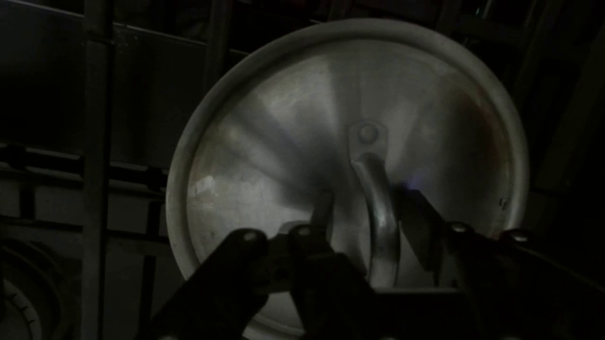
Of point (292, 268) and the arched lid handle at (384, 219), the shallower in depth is point (292, 268).
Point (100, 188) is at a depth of 175 mm.
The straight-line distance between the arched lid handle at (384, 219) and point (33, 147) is 192 mm.
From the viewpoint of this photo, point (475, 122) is 186 mm away.
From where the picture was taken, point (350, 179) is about 177 mm away.
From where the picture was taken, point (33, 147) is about 191 mm away.
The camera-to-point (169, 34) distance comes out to 182 mm.
